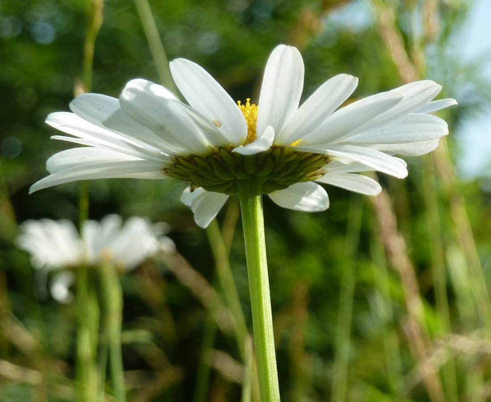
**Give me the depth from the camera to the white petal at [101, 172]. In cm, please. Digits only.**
10.0

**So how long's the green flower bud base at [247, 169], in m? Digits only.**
0.019

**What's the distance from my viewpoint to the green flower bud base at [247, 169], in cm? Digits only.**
10.0

